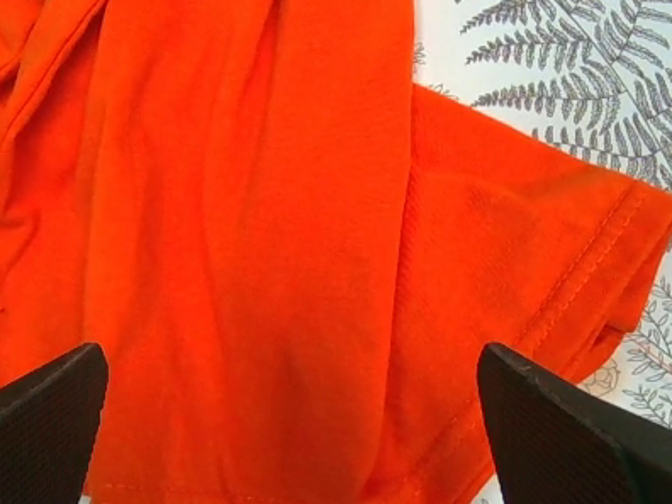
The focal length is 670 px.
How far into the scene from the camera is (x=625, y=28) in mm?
256

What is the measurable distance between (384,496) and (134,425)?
8.7 cm

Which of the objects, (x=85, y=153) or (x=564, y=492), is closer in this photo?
(x=564, y=492)

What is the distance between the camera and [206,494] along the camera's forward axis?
0.738 feet

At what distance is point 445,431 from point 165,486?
9.6 cm

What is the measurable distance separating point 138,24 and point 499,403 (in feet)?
0.581

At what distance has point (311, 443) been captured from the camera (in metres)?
0.222

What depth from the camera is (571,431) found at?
101 millimetres

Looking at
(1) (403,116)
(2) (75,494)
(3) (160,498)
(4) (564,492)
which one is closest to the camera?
(4) (564,492)

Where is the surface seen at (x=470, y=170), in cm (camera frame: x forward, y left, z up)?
(24.3, -4.8, 2.9)

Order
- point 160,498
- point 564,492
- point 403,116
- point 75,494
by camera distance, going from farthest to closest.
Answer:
point 403,116, point 160,498, point 75,494, point 564,492

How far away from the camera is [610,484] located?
0.290ft

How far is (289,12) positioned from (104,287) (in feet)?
0.379

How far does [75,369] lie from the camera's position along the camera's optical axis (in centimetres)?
12.7

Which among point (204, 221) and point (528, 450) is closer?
point (528, 450)

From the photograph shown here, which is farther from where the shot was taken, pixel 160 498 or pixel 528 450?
pixel 160 498

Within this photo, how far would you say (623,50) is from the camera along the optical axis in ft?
0.836

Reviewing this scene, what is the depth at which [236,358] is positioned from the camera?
0.761ft

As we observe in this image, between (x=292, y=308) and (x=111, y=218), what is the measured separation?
6.8 centimetres

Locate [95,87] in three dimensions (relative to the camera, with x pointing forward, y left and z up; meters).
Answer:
(0.224, 0.082, 0.056)

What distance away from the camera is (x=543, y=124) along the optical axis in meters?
0.252

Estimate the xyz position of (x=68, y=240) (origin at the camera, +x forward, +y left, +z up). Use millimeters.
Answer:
(251, 103, 5)

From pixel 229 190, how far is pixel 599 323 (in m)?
0.130
